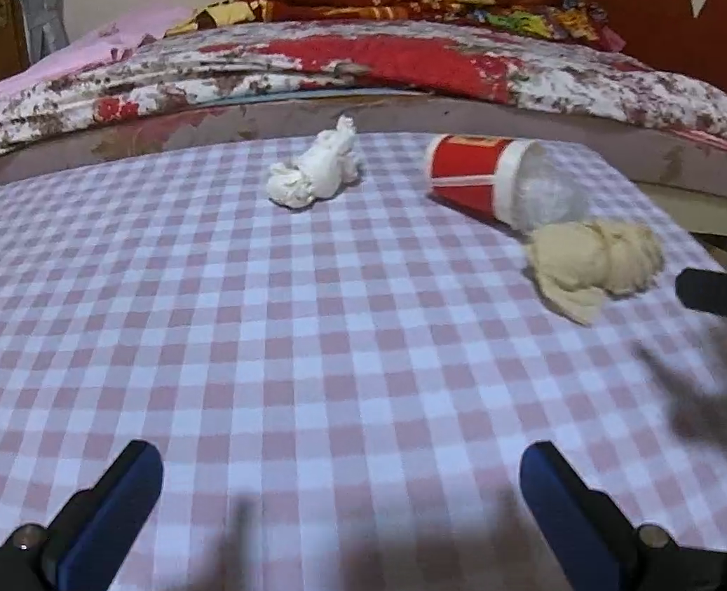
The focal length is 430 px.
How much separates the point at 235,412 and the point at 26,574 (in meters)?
0.14

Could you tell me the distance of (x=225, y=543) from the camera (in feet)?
0.44

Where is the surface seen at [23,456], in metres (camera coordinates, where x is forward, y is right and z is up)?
(0.146, -0.163, -0.075)

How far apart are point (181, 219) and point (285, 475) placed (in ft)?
0.76

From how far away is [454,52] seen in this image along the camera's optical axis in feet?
1.70

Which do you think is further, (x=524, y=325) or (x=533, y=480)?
(x=524, y=325)

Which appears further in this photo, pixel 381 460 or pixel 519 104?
pixel 519 104

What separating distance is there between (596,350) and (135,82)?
0.56 metres

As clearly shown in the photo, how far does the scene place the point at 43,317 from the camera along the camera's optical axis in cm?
22.1

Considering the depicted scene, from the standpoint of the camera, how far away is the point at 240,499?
0.15 m

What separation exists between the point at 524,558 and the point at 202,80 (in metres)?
0.55

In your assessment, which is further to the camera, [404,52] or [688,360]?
[404,52]

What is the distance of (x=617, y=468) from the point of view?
0.16 metres

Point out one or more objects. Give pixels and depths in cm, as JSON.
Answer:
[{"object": "checkered table", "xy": [209, 349], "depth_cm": 21.0}, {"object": "floral cover", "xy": [350, 62], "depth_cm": 47.3}, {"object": "crumpled white tissue", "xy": [316, 174], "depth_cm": 31.8}, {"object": "beige cloth", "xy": [595, 264], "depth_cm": 22.9}]

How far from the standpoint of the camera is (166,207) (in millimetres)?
327

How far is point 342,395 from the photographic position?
0.627 feet

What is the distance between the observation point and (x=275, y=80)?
1.525 ft

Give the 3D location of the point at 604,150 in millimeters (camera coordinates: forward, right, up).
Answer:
(558, 372, 227)
